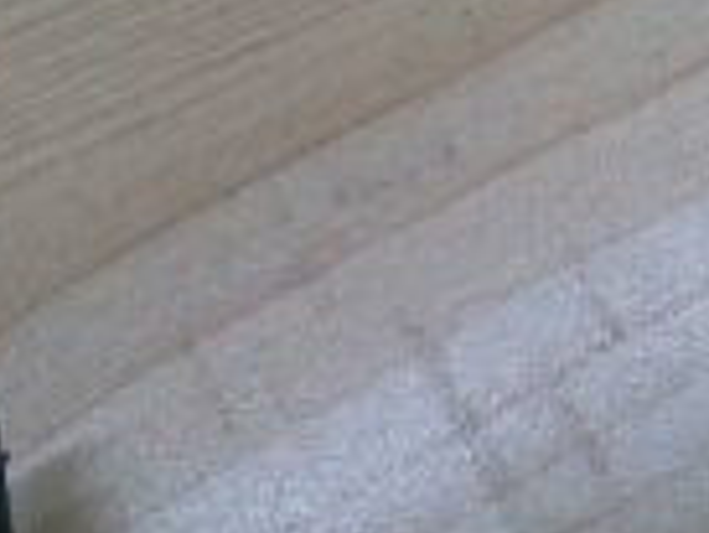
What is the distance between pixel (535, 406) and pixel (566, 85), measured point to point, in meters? Best guess: 0.032 meters.
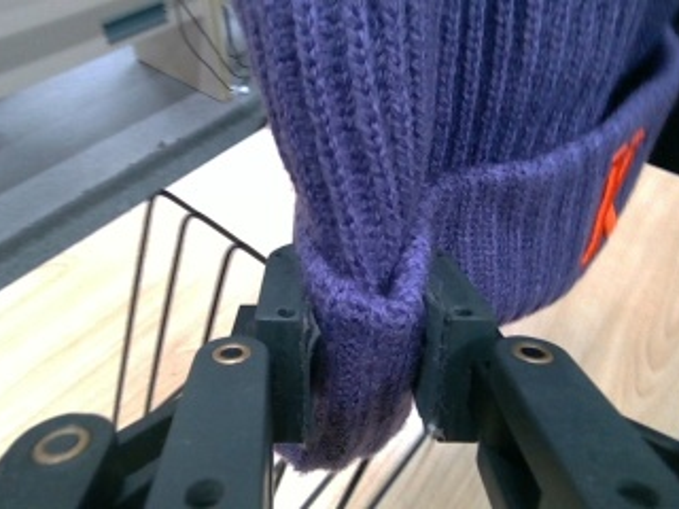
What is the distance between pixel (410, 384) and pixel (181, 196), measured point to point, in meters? Best guess: 0.441 meters.
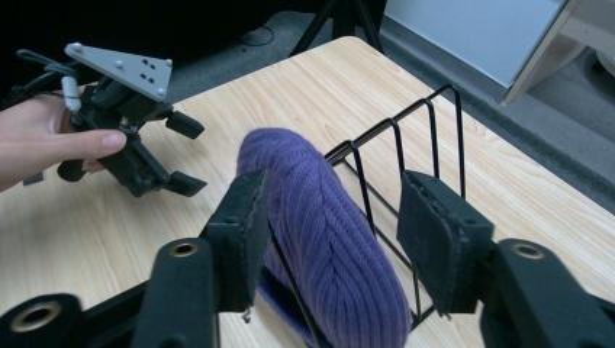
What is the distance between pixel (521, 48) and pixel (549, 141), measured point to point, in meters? Best guess: 0.370 meters.
